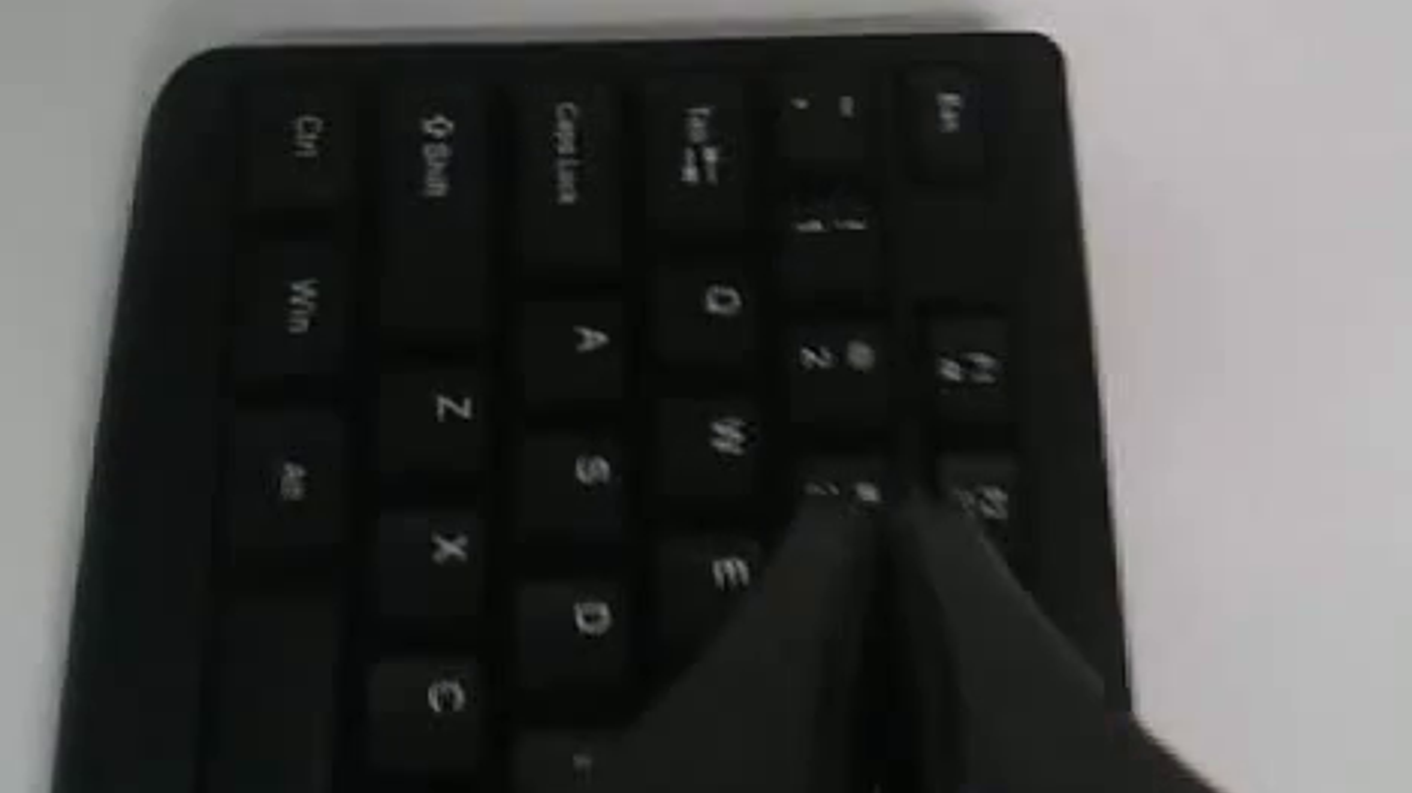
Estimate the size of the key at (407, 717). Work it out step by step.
True span ≈ 1.5 cm
Opposite edges: (366, 717), (484, 717)
Apparent span = 484 - 366 = 118 px
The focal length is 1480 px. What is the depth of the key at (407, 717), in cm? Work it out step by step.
Distance from the camera = focal length × true span / apparent span = 1480 × 1.5 / 118 = 18.8 cm
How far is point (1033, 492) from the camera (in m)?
0.210
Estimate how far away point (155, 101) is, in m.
0.225
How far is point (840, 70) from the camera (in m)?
0.226
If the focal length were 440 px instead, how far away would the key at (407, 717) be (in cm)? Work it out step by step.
Distance from the camera = focal length × true span / apparent span = 440 × 1.5 / 118 = 5.6 cm
